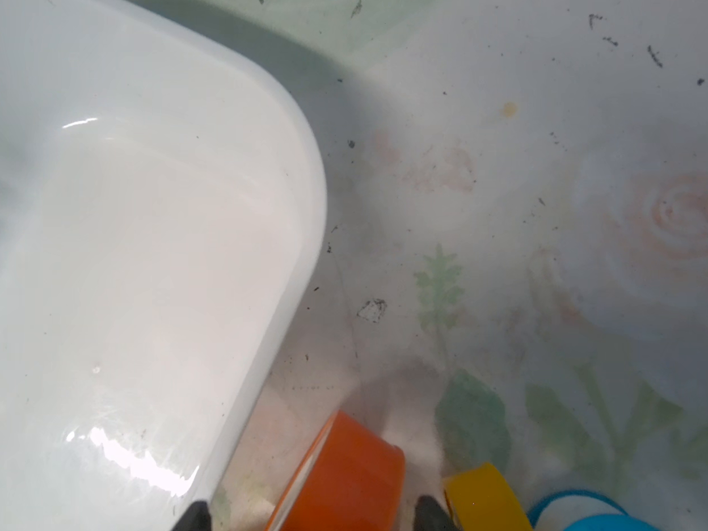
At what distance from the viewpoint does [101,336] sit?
165mm

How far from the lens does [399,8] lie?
20.1 centimetres

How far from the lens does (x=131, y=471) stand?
0.158 m

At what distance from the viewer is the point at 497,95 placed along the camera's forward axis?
0.650 ft

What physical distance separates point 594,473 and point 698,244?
0.106 metres

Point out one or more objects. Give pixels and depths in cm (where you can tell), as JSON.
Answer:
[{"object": "yellow roll", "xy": [494, 522], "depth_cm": 13.3}, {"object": "upright orange roll", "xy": [342, 509]}]

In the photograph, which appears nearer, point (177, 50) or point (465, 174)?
point (177, 50)

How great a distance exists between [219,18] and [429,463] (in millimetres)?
224

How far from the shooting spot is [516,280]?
7.32 inches

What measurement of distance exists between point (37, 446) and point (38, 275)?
0.251 ft

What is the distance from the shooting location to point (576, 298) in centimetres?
18.7

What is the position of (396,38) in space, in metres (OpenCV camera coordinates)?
(0.019, -0.102, 0.199)

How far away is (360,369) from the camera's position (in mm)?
174

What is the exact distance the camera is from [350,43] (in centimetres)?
19.7

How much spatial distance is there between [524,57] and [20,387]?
0.282 metres

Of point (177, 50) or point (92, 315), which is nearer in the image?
point (177, 50)

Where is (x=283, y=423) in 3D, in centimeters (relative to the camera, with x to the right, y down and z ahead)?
(-3.3, 6.8, 16.7)

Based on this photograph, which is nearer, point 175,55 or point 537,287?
point 175,55
